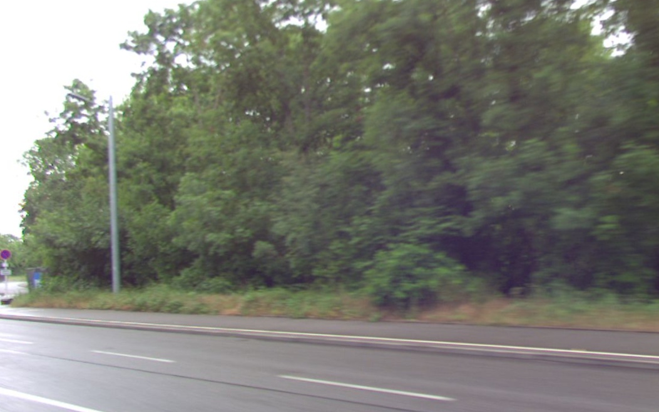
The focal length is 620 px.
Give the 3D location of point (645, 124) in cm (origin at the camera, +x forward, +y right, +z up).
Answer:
(1298, 687, 176)

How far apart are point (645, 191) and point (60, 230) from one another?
27.3 metres

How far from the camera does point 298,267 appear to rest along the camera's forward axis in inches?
821

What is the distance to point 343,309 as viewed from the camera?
17.3 metres

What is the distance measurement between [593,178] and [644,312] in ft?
11.0

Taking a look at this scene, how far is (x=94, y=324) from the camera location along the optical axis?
859 inches

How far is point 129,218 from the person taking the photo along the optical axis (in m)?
30.6

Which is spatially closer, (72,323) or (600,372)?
(600,372)

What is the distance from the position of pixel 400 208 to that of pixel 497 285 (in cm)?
570

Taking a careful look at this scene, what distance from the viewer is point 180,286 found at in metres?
25.8

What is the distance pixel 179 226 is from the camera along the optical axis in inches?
980

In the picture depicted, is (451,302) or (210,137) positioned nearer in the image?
(451,302)

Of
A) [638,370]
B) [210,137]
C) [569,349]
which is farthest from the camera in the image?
[210,137]

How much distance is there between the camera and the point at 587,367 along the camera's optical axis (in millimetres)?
9006

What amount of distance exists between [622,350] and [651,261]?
26.1 ft

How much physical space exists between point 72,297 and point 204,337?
1525 cm

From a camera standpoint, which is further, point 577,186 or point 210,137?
point 210,137

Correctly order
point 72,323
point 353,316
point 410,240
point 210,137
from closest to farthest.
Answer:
point 353,316 < point 410,240 < point 72,323 < point 210,137

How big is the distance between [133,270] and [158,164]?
515 cm

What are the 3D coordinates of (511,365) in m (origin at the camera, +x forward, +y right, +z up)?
(9.57, 2.92, -2.48)

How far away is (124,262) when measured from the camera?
30174 mm

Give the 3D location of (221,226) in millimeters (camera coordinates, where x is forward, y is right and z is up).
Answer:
(23229, -3762, -772)

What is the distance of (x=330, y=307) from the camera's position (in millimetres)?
17563
